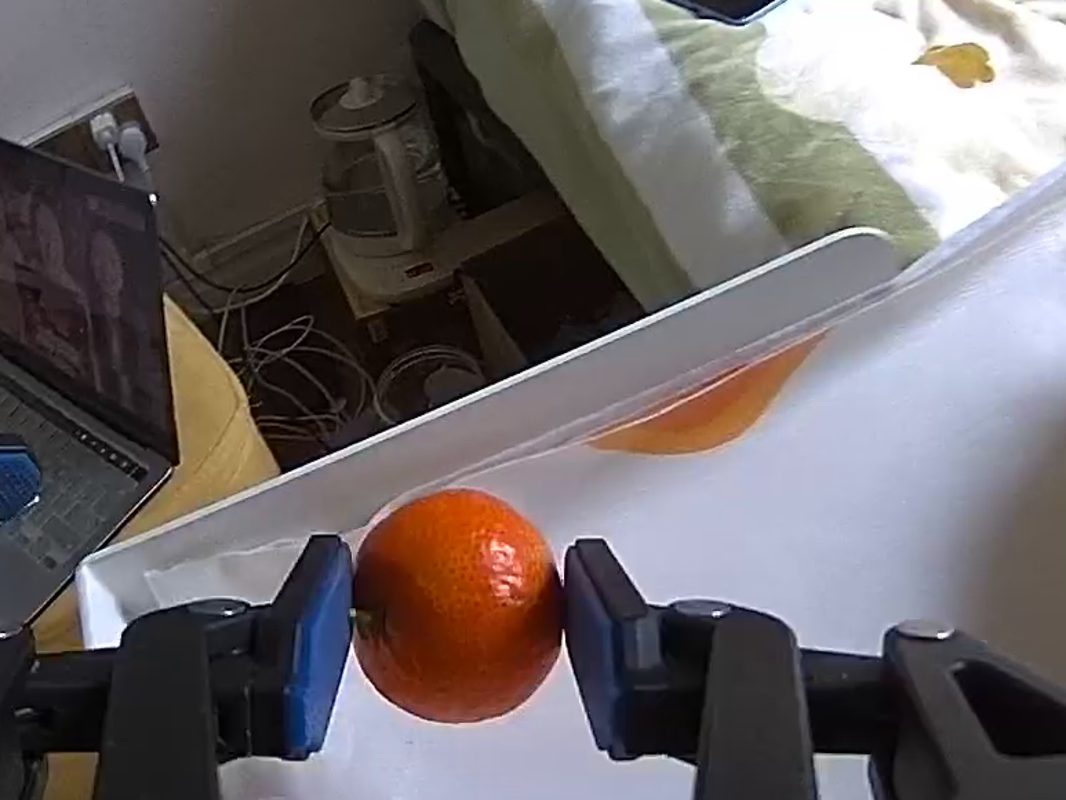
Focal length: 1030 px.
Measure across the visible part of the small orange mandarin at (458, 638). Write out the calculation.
Physical size ≈ 3.4 cm
Opposite edges: (458, 490), (458, 723)
Apparent size = 723 − 490 = 233 px
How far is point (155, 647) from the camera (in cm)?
9.4
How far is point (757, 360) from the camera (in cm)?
22.8
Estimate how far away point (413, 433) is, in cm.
21.0
